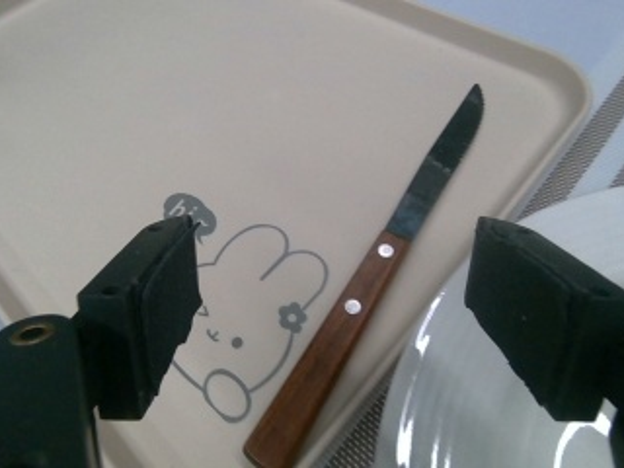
point (225, 236) observed depth (cm):
18.7
point (119, 151) depth (cm):
22.3
estimated depth of point (587, 379) (cm):
7.2
the knife located at (379, 272) distance from lens (cm):
16.1
